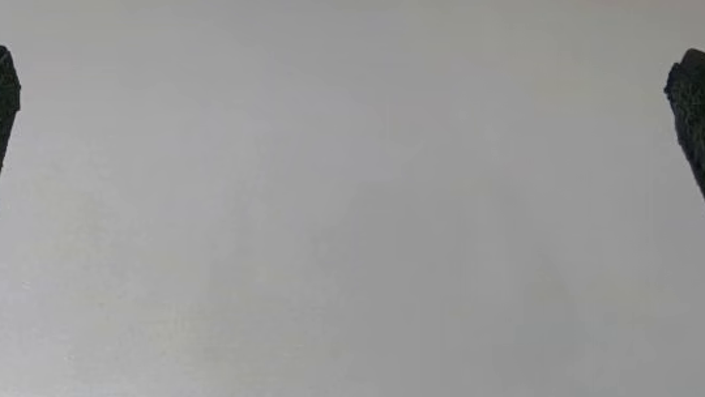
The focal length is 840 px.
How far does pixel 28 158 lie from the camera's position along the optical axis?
36.3 cm

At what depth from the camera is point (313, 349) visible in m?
0.314

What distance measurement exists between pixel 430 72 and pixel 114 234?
166 mm

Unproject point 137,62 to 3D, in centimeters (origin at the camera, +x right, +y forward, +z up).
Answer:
(-10.6, 40.1, 6.7)

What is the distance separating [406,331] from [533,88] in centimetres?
14.3

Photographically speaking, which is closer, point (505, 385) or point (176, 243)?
point (505, 385)

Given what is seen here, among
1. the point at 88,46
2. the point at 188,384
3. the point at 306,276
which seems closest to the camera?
the point at 188,384

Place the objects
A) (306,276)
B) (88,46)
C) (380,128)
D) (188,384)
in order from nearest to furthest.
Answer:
(188,384) < (306,276) < (380,128) < (88,46)

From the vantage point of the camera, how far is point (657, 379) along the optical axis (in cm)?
31.4

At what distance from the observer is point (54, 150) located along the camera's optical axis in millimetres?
366

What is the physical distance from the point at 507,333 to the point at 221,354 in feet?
0.343

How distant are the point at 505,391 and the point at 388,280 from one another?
0.058 metres

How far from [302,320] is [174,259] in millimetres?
58

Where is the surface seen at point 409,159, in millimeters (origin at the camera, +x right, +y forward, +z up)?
(24, 370, 17)

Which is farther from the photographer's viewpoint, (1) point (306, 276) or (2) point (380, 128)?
(2) point (380, 128)

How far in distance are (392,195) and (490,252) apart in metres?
0.046

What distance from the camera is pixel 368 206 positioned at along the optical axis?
35.4 centimetres

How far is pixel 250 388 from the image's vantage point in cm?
30.4

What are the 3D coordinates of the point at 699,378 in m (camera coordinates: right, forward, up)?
(0.120, 0.315, -0.062)

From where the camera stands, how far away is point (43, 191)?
352 millimetres

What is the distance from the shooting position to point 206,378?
30.5 centimetres

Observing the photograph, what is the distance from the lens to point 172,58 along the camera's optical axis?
0.405m

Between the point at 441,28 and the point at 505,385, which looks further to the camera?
the point at 441,28
